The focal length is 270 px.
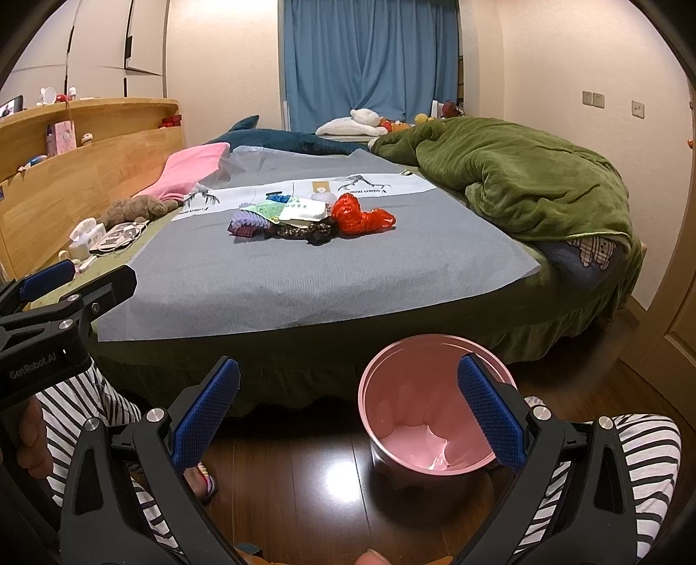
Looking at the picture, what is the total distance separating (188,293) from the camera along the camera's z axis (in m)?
0.394

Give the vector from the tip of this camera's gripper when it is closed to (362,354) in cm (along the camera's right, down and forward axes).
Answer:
(2.4, 8.5, 32.8)

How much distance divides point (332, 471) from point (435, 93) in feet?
8.961

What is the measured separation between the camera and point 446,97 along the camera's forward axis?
195.0 centimetres

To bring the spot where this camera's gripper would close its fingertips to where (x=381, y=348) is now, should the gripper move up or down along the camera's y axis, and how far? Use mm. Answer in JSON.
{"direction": "down", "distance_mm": 73}

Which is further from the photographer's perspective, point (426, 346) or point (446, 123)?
point (446, 123)

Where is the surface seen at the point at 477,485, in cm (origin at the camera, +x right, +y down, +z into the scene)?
(28.4, 44.1, 41.1)

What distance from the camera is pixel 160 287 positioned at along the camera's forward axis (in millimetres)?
409

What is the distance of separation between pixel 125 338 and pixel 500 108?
2454mm

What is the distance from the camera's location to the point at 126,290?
108 mm

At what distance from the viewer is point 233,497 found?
0.399 metres

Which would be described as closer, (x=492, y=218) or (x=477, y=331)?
(x=477, y=331)

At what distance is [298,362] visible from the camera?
0.447m

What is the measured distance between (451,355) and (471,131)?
876mm

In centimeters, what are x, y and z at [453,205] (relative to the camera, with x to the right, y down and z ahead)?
(28.5, -21.5, 66.2)

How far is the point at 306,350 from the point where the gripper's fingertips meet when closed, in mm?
317

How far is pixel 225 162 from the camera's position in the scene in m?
1.156

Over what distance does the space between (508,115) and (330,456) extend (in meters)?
2.373

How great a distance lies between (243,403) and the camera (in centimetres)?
51.0

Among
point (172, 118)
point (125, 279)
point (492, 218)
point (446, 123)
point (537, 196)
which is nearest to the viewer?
point (125, 279)

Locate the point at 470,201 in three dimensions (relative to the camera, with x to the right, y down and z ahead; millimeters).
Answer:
(317, -217, 620)

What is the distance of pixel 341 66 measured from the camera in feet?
5.667

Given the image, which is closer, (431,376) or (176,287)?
(176,287)

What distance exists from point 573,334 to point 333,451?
2.630 feet

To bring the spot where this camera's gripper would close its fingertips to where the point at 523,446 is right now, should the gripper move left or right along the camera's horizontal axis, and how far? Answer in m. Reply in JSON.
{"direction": "right", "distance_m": 0.053}

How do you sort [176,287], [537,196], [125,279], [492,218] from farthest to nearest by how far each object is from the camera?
[492,218], [537,196], [176,287], [125,279]

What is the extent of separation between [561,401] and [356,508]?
637 mm
